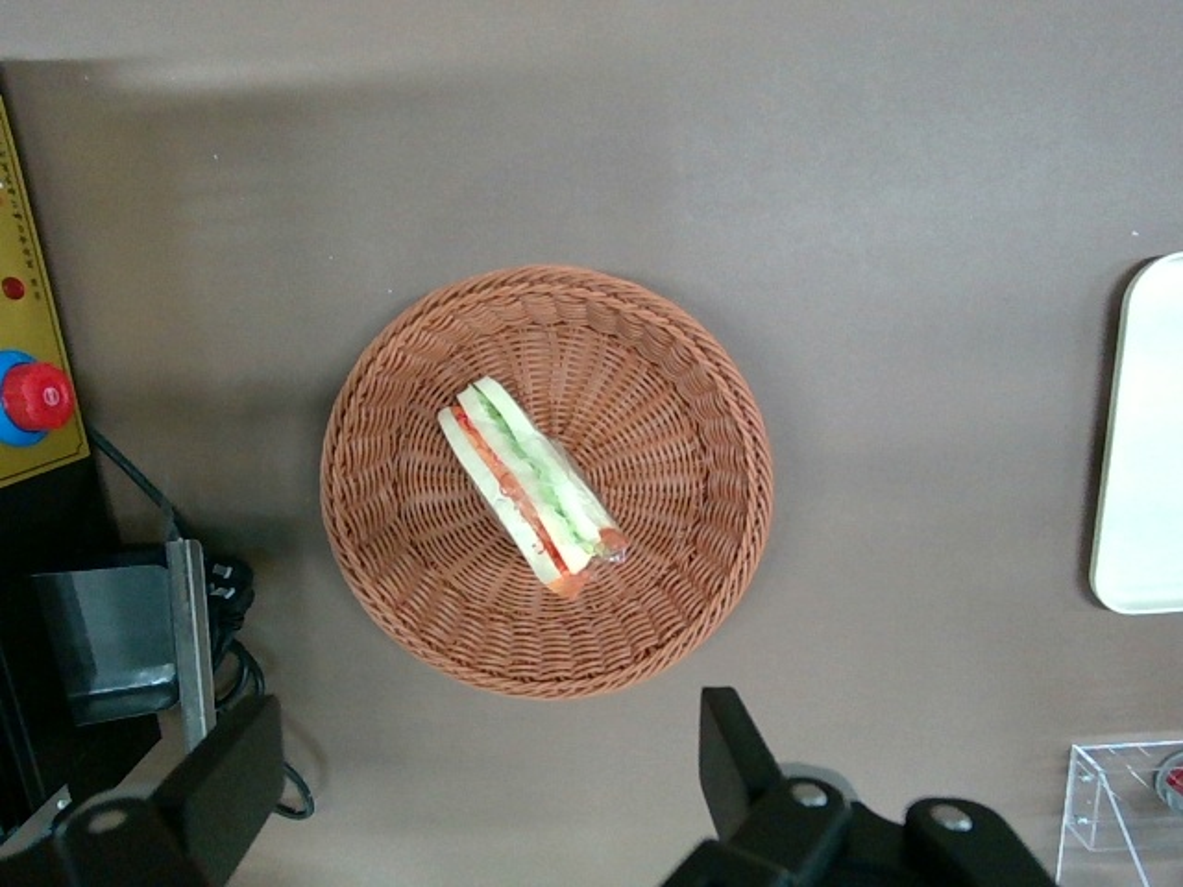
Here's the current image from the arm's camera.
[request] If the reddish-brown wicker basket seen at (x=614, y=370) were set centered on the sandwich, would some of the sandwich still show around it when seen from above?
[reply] no
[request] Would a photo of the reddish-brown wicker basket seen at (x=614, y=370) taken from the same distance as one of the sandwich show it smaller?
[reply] no
